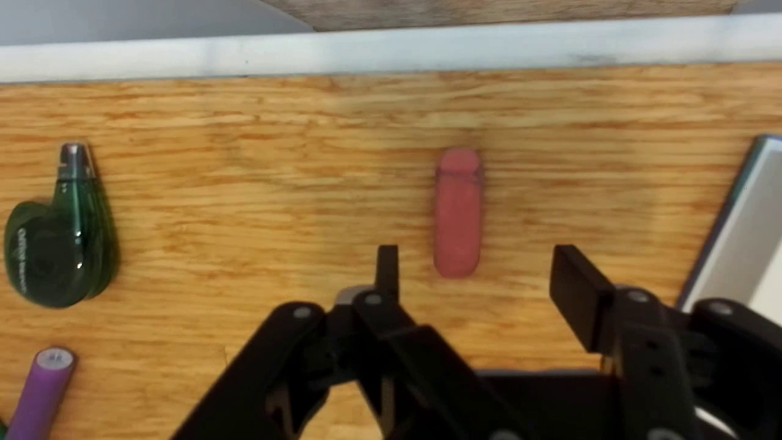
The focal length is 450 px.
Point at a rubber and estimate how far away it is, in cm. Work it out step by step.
Pixel: (459, 213)
Opposite edges: (457, 278), (459, 148)
Span in the image = sqrt((459 - 457)^2 + (278 - 148)^2) = 130 px
Actual span ≈ 5.7 cm
Depth = focal length * actual span / span in the image = 450 * 5.7 / 130 = 19.7 cm
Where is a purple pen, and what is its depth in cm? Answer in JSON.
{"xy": [45, 390], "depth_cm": 25.3}
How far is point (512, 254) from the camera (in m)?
0.206
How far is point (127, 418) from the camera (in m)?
0.267
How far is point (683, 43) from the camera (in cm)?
17.5
